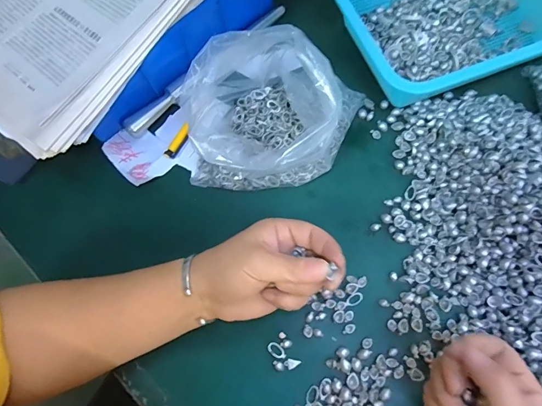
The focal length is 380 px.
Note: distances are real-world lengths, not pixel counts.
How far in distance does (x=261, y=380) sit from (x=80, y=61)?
0.321m

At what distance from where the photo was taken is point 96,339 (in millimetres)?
292

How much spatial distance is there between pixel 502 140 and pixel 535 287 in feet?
0.462

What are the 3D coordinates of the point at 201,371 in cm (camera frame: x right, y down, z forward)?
(-6.2, 15.3, 34.5)

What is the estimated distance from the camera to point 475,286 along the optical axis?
1.122 ft

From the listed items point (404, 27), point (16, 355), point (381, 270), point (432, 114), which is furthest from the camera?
point (404, 27)

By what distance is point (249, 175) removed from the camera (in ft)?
1.273

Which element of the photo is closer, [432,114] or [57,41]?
[57,41]

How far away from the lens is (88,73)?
13.07 inches

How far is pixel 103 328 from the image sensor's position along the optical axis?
11.54 inches

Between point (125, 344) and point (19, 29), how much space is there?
300 millimetres

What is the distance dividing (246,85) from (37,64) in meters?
0.190

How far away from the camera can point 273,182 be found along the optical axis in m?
0.390

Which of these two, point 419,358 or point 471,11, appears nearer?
point 419,358

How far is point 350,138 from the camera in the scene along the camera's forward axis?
1.341ft

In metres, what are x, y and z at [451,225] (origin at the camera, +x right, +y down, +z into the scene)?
(0.174, 0.021, 0.352)

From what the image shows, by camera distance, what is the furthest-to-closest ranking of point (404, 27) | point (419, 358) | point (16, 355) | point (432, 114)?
point (404, 27) > point (432, 114) > point (419, 358) > point (16, 355)

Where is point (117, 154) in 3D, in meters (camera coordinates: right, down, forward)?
(-0.163, -0.052, 0.416)

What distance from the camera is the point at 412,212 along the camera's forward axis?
0.370m

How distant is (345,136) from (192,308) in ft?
0.781

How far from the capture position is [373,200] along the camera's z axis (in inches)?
15.02

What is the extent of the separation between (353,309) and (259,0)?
35.9 centimetres

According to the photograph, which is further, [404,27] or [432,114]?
[404,27]
